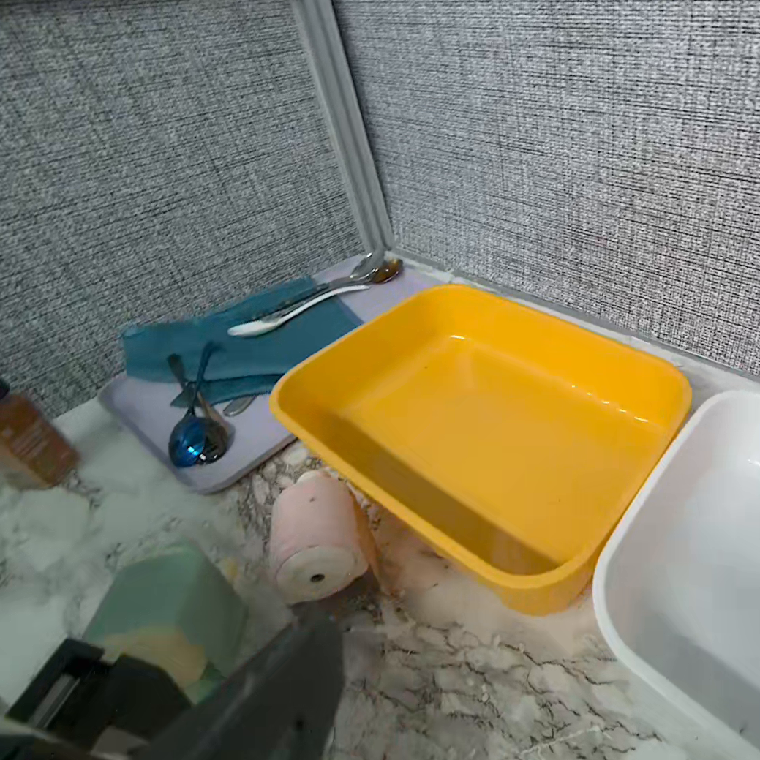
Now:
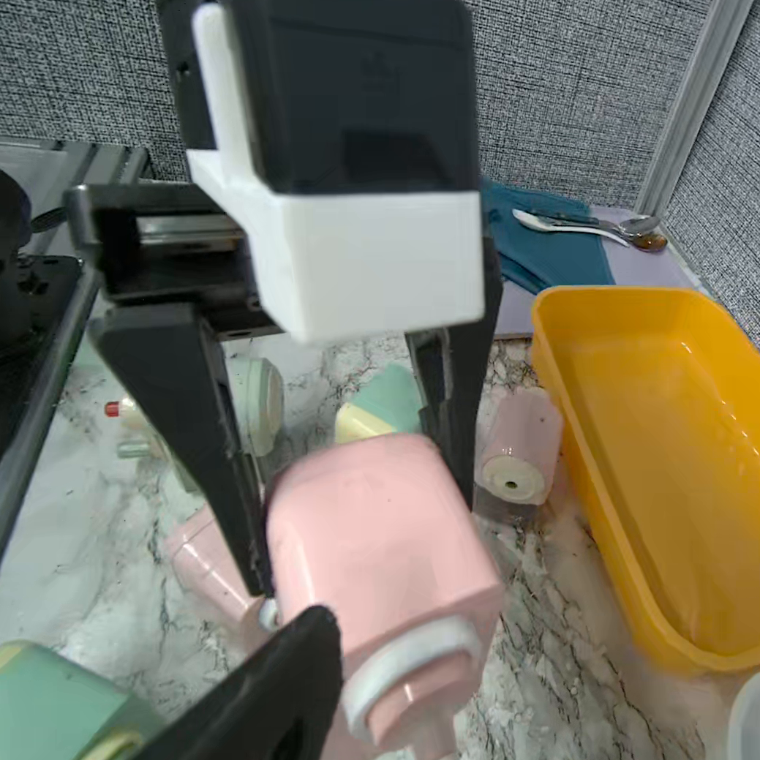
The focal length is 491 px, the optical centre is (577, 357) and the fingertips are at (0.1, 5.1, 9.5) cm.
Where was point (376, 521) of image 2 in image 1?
out of view
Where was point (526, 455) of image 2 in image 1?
[313, 541]
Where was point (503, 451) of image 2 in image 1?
[288, 554]
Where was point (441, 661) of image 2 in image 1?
out of view
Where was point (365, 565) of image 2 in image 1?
out of view
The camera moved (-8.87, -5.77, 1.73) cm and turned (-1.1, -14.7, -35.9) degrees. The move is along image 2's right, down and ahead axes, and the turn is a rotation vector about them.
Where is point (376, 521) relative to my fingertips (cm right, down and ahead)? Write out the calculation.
Match in image 1: out of view, so can't triangulate
Depth by eye ≈ 13.6 cm
Right of the camera ≈ -5.6 cm
Down from the camera ≈ 4.3 cm
Offset = (right, down, depth) - fingertips = (-5.6, 4.3, 13.6) - (0.1, 5.1, 9.5) = (-5.7, -0.8, 4.1) cm
Between the fingers? no
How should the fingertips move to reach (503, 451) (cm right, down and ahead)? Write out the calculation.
Match in image 1: (288, 554)
Lens distortion: small
Without the rotation = (288, 554) rotated by (1.1, 14.7, 35.9) degrees = (385, 375)
Disparity in x = 385 - 503 = -118 px
Pixels from centre = 385 - 577 = -192 px
Depth = (focal length * move right - pixels from centre * move ahead) / disparity = (491 * (-8.87) - (-192) * 1.73) / (-118) = (-4355.17 - (-332.16)) / (-118) = -4023.01 / (-118) = 34.1 cm
Right of the camera ≈ -5.2 cm
Down from the camera ≈ 6.1 cm
Offset = (right, down, depth) - fingertips = (-5.2, 6.1, 34.1) - (0.1, 5.1, 9.5) = (-5.3, 1.0, 24.6) cm
Between the fingers? no
